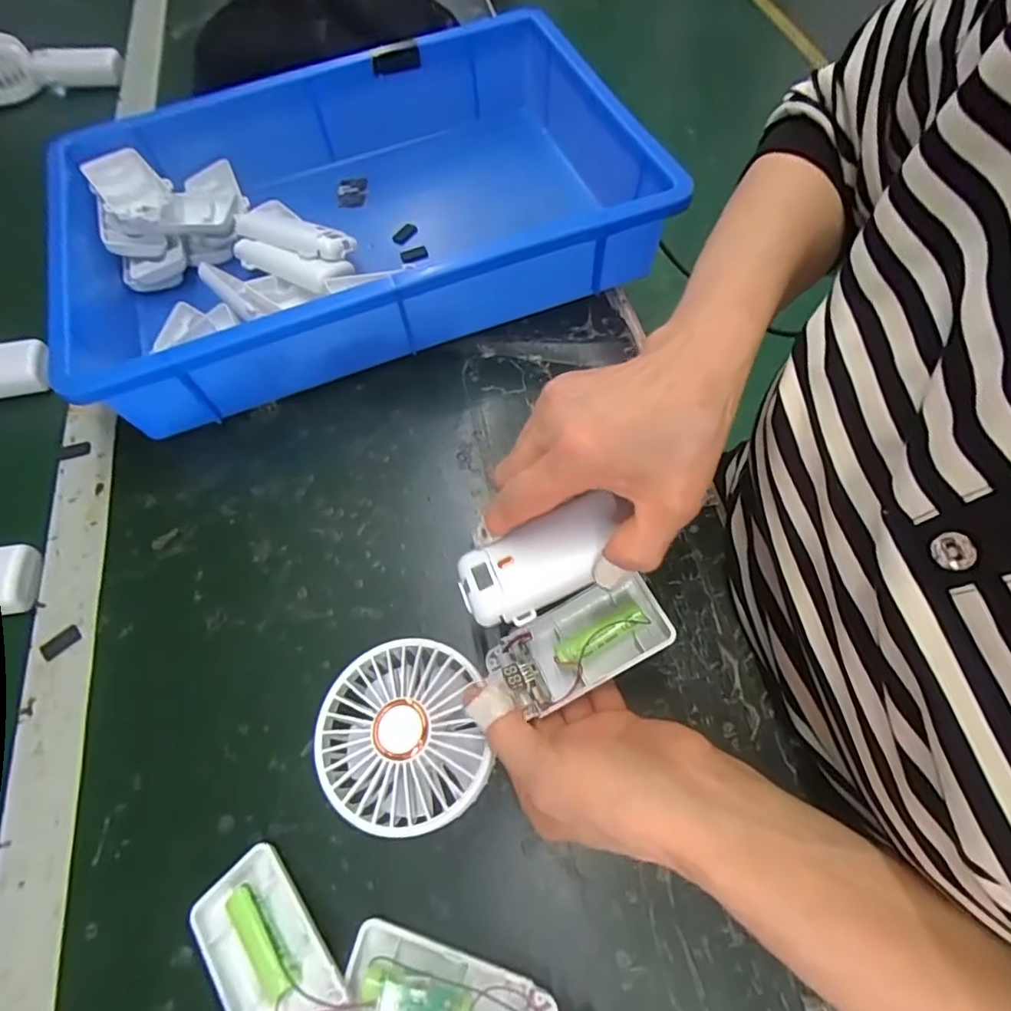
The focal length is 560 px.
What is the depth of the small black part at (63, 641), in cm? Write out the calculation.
Edge pixels: (42, 656), (79, 629)
Actual size ≈ 2.8 cm
Size in the image = sqrt((79 - 42)^2 + (656 - 629)^2) = 46 px
Depth = focal length * actual size / size in the image = 560 * 2.8 / 46 = 34.1 cm
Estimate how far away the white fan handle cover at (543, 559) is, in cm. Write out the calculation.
Edge pixels: (461, 593), (629, 508)
Actual size ≈ 9.0 cm
Size in the image = sqrt((629 - 461)^2 + (593 - 508)^2) = 188 px
Depth = focal length * actual size / size in the image = 560 * 9.0 / 188 = 26.8 cm
